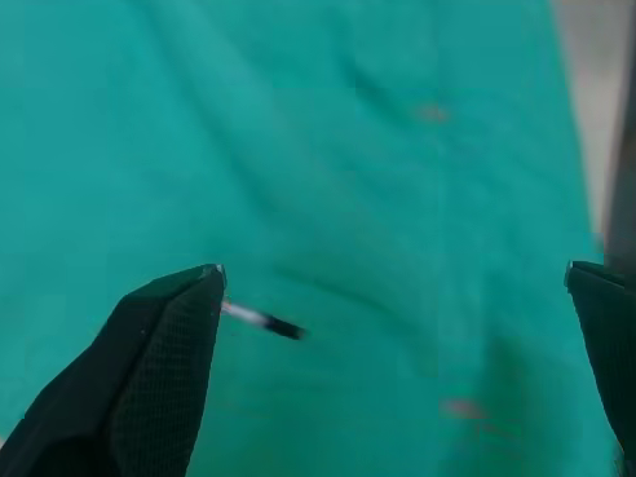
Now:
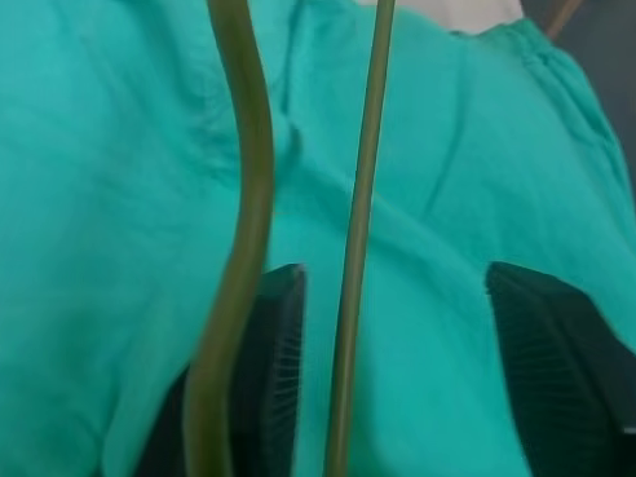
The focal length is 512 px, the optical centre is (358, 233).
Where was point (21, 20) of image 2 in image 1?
out of view
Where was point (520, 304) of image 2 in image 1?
on the gripper
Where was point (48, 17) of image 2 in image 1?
out of view
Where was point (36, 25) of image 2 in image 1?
out of view
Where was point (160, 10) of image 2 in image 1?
out of view
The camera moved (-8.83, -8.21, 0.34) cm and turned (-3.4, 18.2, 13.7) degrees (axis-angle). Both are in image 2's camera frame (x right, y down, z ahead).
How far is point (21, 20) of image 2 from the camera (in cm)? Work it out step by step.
Match in image 1: out of view, so can't triangulate
Depth ≈ 18.7 cm
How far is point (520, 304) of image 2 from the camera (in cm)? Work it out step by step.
Match in image 1: it moves with the camera, so can't triangulate
Depth ≈ 8.6 cm
